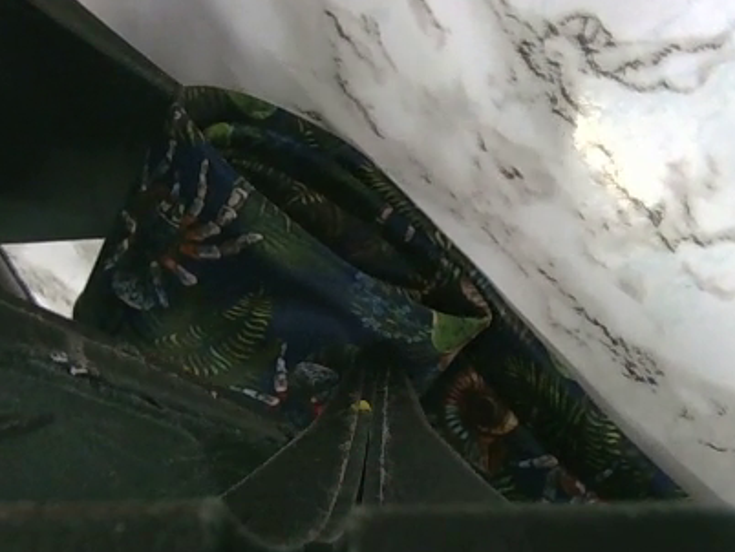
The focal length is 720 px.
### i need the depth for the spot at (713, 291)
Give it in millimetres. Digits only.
124

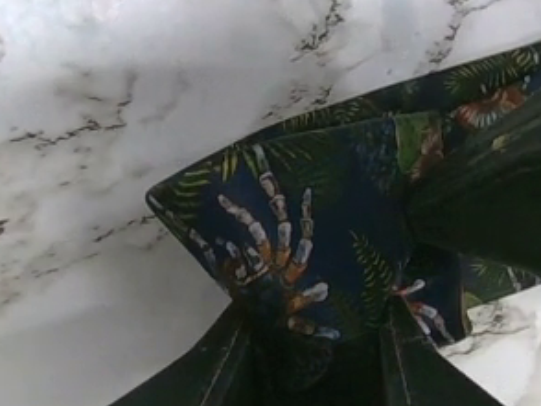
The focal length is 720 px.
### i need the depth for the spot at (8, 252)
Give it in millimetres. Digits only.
159

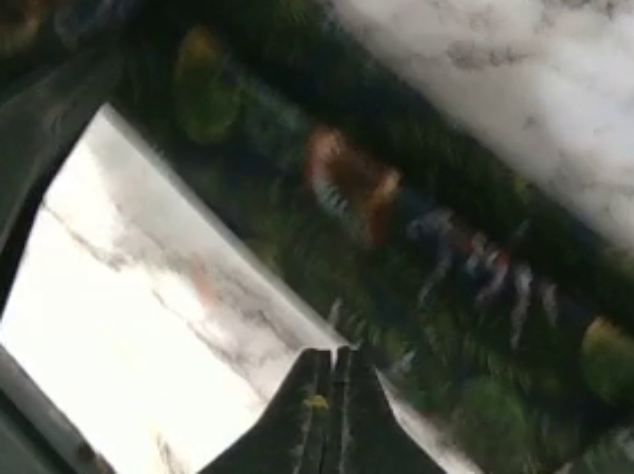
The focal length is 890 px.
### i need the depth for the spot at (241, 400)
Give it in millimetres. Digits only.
221

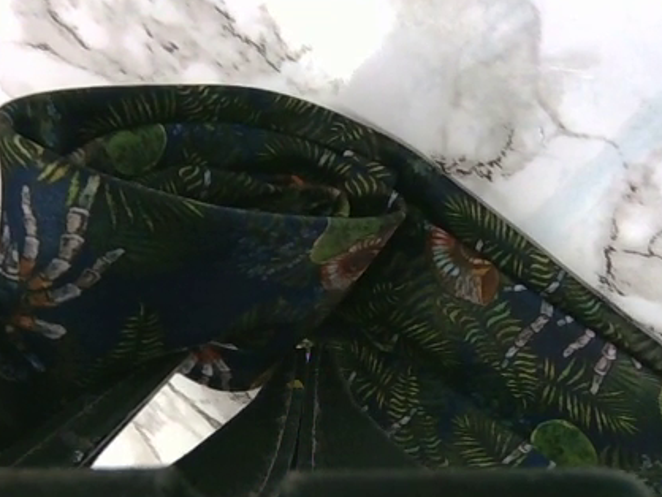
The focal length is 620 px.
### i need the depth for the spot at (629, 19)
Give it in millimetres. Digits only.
117

